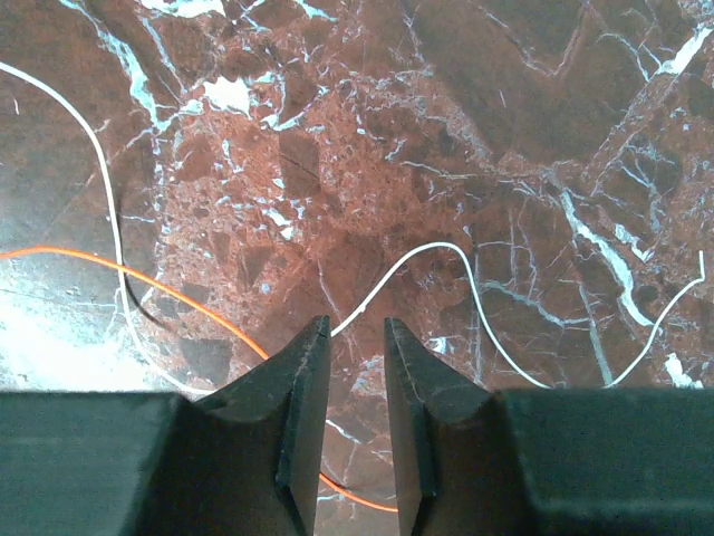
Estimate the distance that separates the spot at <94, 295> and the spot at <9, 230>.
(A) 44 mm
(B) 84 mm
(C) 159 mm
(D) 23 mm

(A) 44 mm

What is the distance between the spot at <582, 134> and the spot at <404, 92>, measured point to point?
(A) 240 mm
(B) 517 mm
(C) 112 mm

(C) 112 mm

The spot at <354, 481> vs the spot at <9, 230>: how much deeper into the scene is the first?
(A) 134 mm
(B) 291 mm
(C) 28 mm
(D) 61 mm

(D) 61 mm

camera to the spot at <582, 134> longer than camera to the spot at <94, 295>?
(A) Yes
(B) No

(A) Yes

